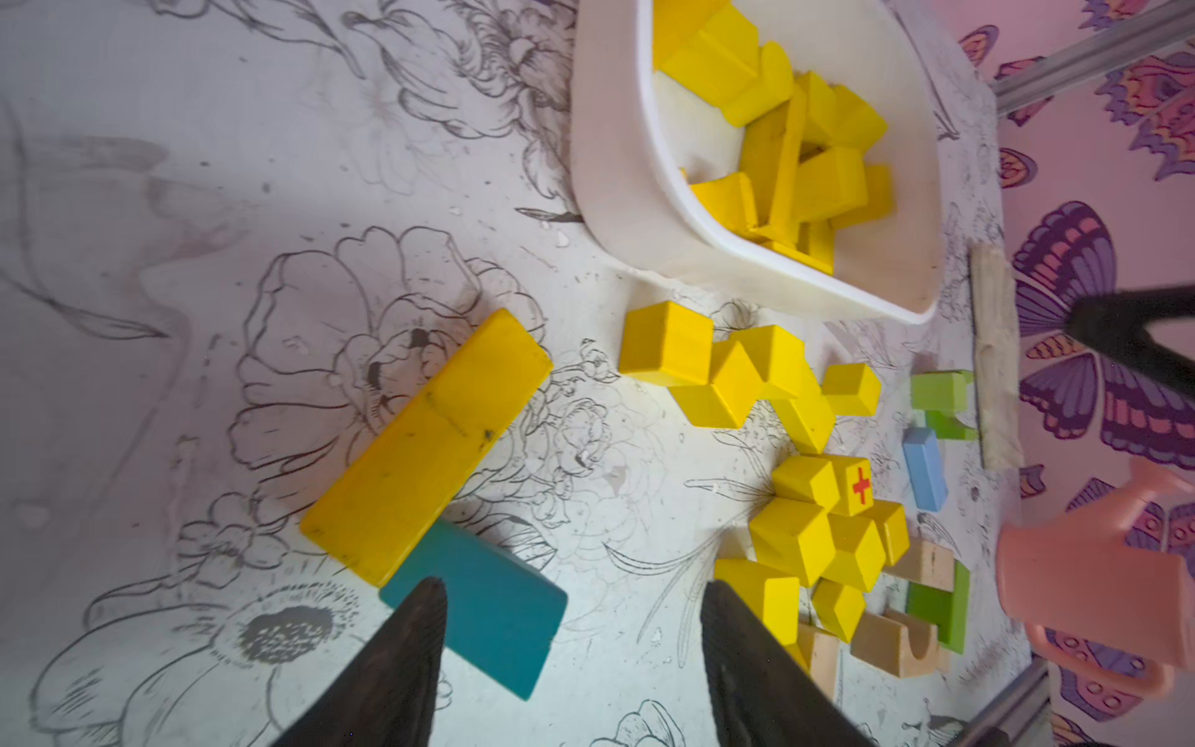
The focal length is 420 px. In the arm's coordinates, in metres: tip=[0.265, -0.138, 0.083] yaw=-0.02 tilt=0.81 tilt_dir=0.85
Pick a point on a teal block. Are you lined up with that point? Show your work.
Teal block: pixel (477, 614)
Spot straight below the gripper: (483, 543)
Gap right in the image ≈ -0.004 m
Gap up in the image ≈ -0.019 m
Image right, in the arm's axes = (cos(yaw), sin(yaw)) = (cos(-0.02), sin(-0.02)) = (1.000, -0.020)
Image up, in the arm's axes = (-sin(yaw), cos(yaw)) = (0.020, 1.000)
Move = gap right × image right + gap up × image up = -0.004 × (1.000, -0.020) + (-0.019) × (0.020, 1.000) = (-0.004, -0.019) m
Goal = tip + move = (0.265, -0.138) + (-0.004, -0.019) = (0.261, -0.157) m
Distance to move = √((-0.004)² + (-0.019)²) = 0.019 m
Lined up (within 0.02 m)? 0.019 < 0.02, so yes
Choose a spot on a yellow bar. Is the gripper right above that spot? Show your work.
Yellow bar: pixel (426, 440)
Spot straight below the gripper: (483, 543)
Gap right in the image ≈ -0.020 m
Gap up in the image ≈ 0.033 m
Image right, in the arm's axes = (cos(yaw), sin(yaw)) = (cos(-0.02), sin(-0.02)) = (1.000, -0.020)
Image up, in the arm's axes = (-sin(yaw), cos(yaw)) = (0.020, 1.000)
Move = gap right × image right + gap up × image up = -0.020 × (1.000, -0.020) + 0.033 × (0.020, 1.000) = (-0.019, 0.033) m
Goal = tip + move = (0.265, -0.138) + (-0.019, 0.033) = (0.246, -0.105) m
Distance to move = √((-0.019)² + 0.033²) = 0.038 m
Lined up (within 0.02 m)? 0.038 ≥ 0.02, so no
